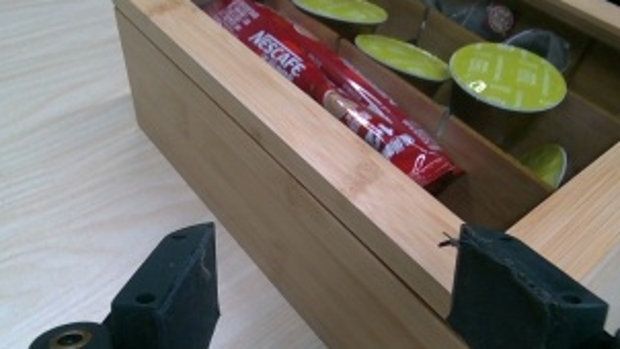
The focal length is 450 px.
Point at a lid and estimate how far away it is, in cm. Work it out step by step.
Location: (499, 72)
Endpoints: (449, 62), (565, 91)
Size in the image = √((565 - 449)² + (91 - 62)²) = 120 px
Actual size ≈ 5.3 cm
Depth = focal length × actual size / size in the image = 450 × 5.3 / 120 = 19.9 cm
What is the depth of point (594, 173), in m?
0.157
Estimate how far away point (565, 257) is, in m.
0.131
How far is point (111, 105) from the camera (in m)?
0.286
